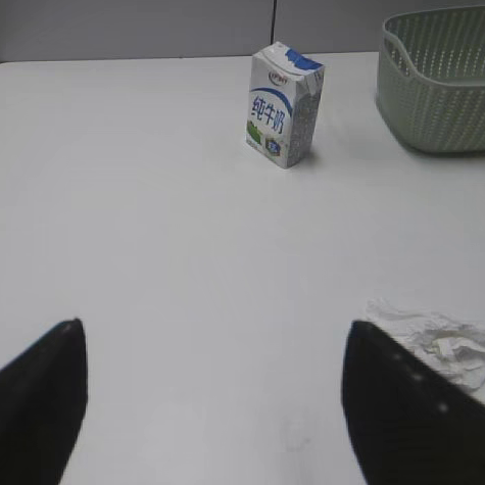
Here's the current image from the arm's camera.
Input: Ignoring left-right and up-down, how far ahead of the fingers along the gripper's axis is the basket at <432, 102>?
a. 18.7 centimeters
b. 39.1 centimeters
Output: b
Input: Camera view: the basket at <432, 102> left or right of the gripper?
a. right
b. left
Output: a
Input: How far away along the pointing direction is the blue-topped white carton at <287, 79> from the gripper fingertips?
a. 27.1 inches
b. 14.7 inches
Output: b
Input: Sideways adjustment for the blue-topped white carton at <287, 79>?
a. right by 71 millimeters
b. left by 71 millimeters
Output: a
